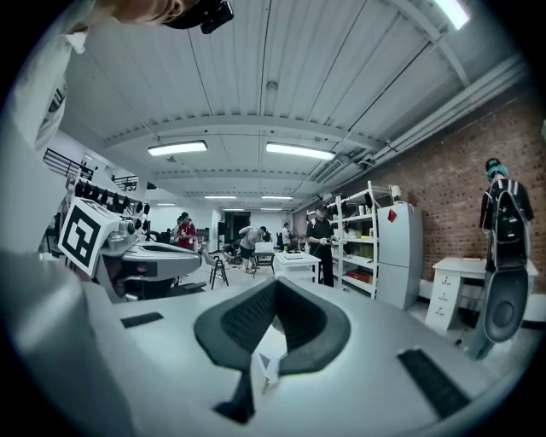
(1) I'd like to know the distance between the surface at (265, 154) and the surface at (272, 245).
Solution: 2.23 m.
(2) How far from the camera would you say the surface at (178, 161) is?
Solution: 2.23 m.
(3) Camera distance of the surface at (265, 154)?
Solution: 2.74 m.
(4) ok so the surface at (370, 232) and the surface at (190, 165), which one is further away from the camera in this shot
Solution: The surface at (190, 165).
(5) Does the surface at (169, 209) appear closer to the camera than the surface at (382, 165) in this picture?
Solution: No.
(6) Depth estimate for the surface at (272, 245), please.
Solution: 3.26 m.
